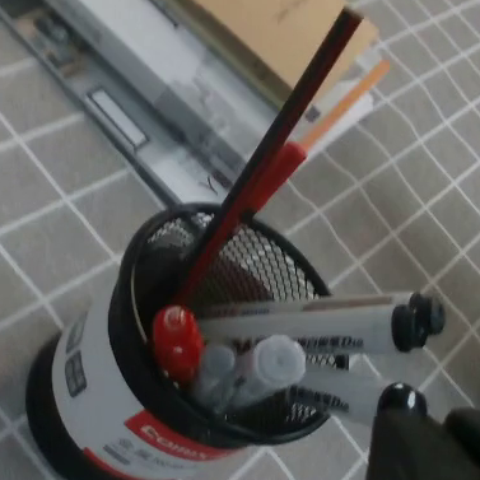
1. Where in the image can you see a tall dark-red pencil?
column 279, row 141
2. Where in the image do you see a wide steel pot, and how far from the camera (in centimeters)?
Not in frame.
3. Point to a red-capped pen, then give the depth in centimeters.
column 173, row 341, 22.8 cm
